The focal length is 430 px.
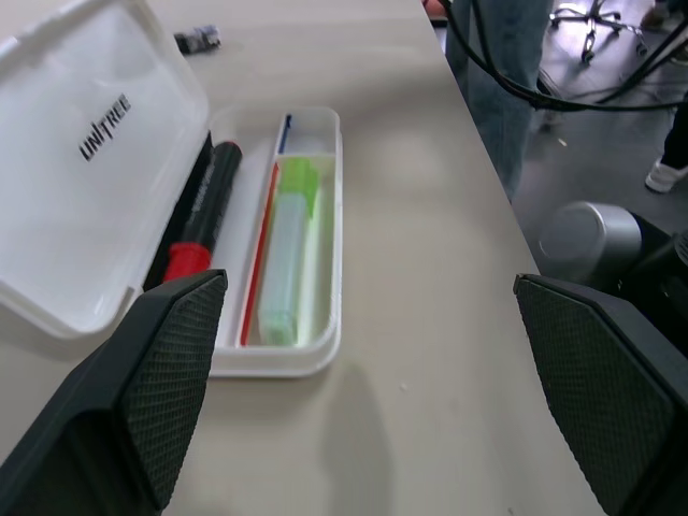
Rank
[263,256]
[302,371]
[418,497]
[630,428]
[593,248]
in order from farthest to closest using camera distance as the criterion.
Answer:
1. [593,248]
2. [263,256]
3. [302,371]
4. [418,497]
5. [630,428]

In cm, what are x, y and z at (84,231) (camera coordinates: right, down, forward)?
(-10.3, -1.1, 16.8)

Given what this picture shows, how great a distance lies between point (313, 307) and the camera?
0.190 meters

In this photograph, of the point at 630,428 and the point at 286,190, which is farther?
the point at 286,190

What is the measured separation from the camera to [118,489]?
0.200 feet

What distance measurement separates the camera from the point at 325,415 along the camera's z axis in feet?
0.502

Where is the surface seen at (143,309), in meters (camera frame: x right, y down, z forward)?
(-0.035, 0.009, 0.075)

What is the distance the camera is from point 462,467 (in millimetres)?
138

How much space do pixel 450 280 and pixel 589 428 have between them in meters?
0.130

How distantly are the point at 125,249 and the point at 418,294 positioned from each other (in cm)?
13.2

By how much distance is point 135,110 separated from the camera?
21.7cm

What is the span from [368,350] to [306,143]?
16.6 cm

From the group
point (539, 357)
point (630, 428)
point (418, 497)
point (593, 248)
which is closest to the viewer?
point (630, 428)

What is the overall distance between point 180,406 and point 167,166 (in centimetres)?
18.9

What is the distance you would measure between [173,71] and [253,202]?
9.8 cm

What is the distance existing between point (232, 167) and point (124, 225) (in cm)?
7.6

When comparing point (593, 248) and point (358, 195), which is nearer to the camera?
point (358, 195)

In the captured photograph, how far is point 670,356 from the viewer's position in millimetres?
64

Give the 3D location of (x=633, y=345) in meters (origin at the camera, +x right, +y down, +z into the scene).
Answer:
(0.045, 0.013, 0.065)

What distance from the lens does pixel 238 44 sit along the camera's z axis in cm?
41.5

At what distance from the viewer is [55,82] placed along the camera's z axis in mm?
173

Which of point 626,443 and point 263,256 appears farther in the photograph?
point 263,256

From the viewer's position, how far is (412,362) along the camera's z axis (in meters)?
0.168
